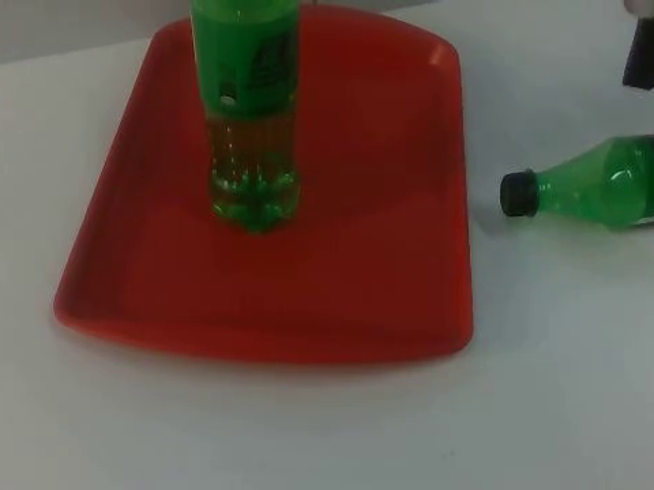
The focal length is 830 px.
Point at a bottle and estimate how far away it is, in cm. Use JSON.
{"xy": [244, 37], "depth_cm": 45.1}
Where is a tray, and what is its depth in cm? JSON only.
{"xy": [363, 282], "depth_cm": 54.0}
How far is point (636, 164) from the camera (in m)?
0.542
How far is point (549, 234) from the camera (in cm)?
57.9
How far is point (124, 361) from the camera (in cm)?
49.6
